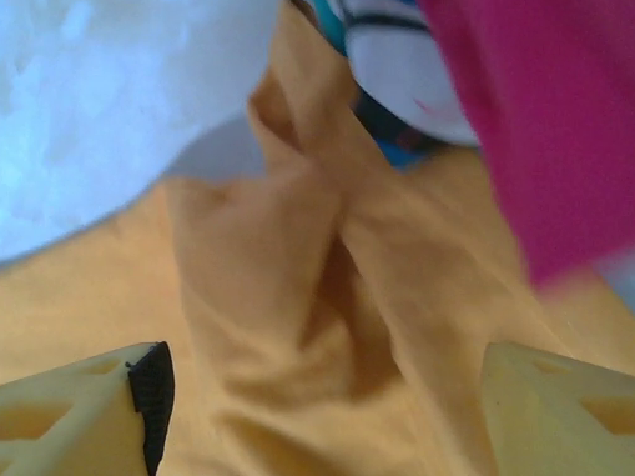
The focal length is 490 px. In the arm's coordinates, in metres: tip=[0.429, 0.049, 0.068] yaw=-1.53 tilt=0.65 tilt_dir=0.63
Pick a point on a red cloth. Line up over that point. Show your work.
Red cloth: at (543, 20)
Going straight down, the gripper lands at: (393, 318)
Error right in the picture ≈ 0.039 m
Error up in the picture ≈ 0.051 m
Picture right, in the arm's axes = (cos(yaw), sin(yaw)) = (cos(-1.53), sin(-1.53)) = (0.041, -0.999)
Picture up, in the arm's axes = (-sin(yaw), cos(yaw)) = (0.999, 0.041)
Move = error right · picture right + error up · picture up = 0.039 · (0.041, -0.999) + 0.051 · (0.999, 0.041) = (0.053, -0.037) m
Target = tip + move = (0.429, 0.049) + (0.053, -0.037) = (0.482, 0.012) m
Length of the move = √(0.053² + (-0.037)²) = 0.065 m
Lined up before the move (within 0.02 m)? 0.065 ≥ 0.02, so no
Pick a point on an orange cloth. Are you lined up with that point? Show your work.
Orange cloth: at (349, 287)
Going straight down, the gripper lands at: (393, 318)
Error right in the picture ≈ -0.013 m
Error up in the picture ≈ 0.008 m
Picture right, in the arm's axes = (cos(yaw), sin(yaw)) = (cos(-1.53), sin(-1.53)) = (0.041, -0.999)
Picture up, in the arm's axes = (-sin(yaw), cos(yaw)) = (0.999, 0.041)
Move = error right · picture right + error up · picture up = -0.013 · (0.041, -0.999) + 0.008 · (0.999, 0.041) = (0.007, 0.013) m
Target = tip + move = (0.429, 0.049) + (0.007, 0.013) = (0.436, 0.062) m
Length of the move = √(0.007² + 0.013²) = 0.015 m
Lined up (within 0.02 m)? 0.015 < 0.02, so yes
